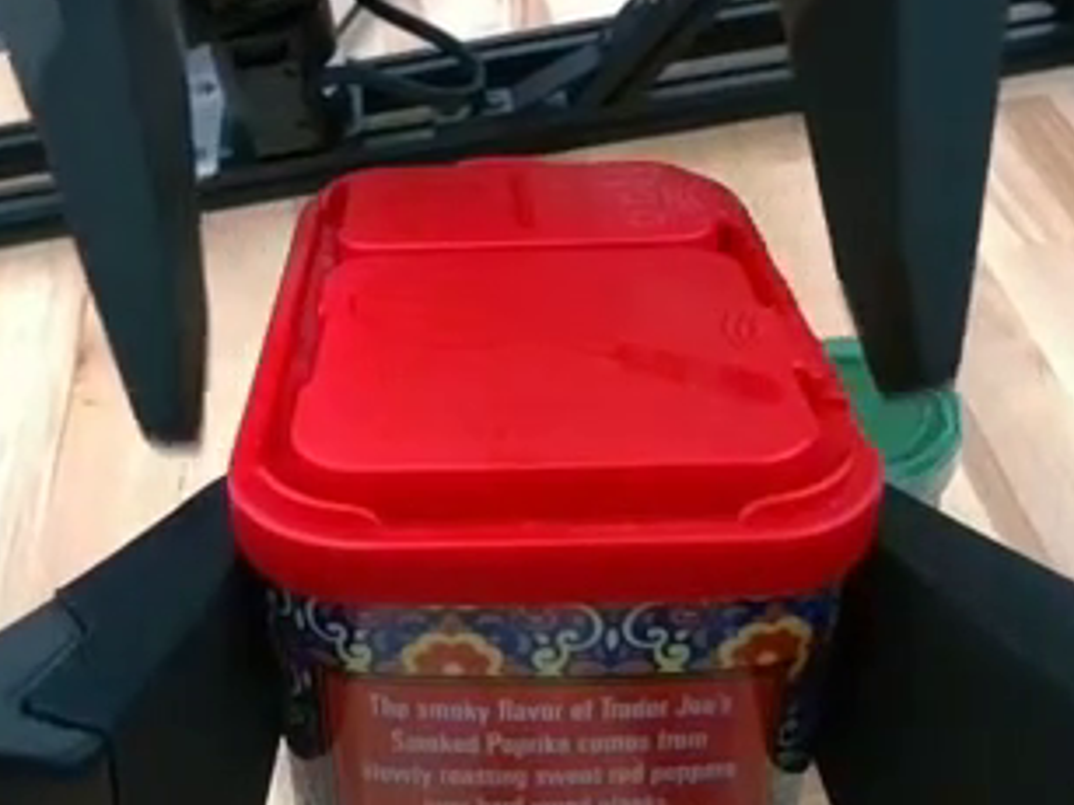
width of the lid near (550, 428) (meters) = 0.043
